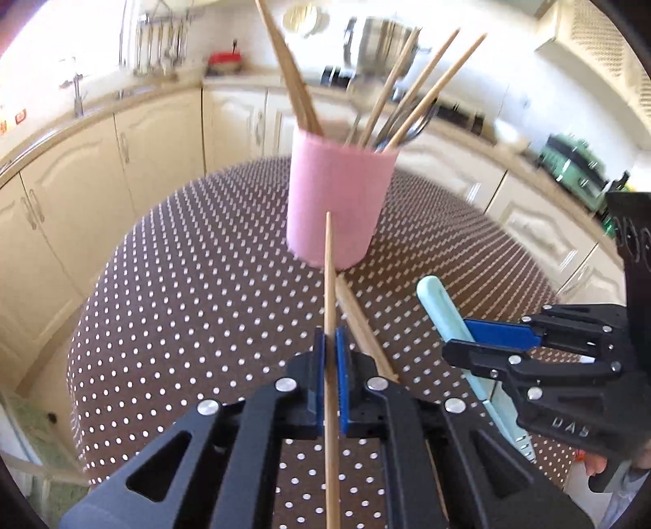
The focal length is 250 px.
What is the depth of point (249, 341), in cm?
15.8
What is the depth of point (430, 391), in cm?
15.0
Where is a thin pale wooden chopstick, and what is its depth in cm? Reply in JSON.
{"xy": [432, 94], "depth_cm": 12.5}
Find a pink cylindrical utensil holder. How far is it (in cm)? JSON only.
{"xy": [344, 180], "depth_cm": 16.3}
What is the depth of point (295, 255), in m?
0.218
